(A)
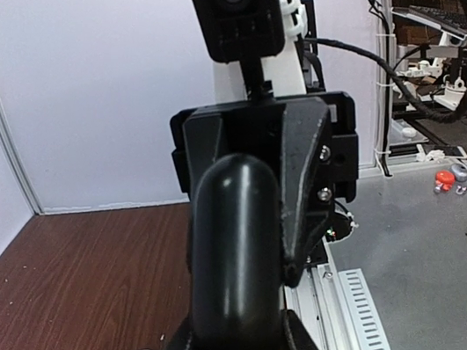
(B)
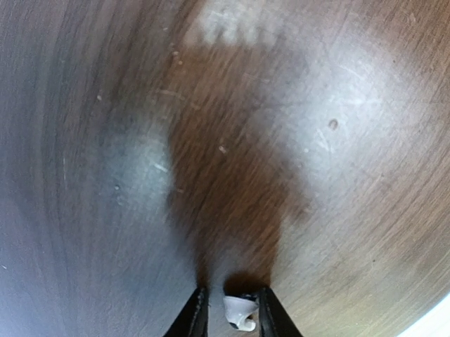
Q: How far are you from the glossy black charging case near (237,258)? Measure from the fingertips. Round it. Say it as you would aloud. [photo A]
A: four centimetres
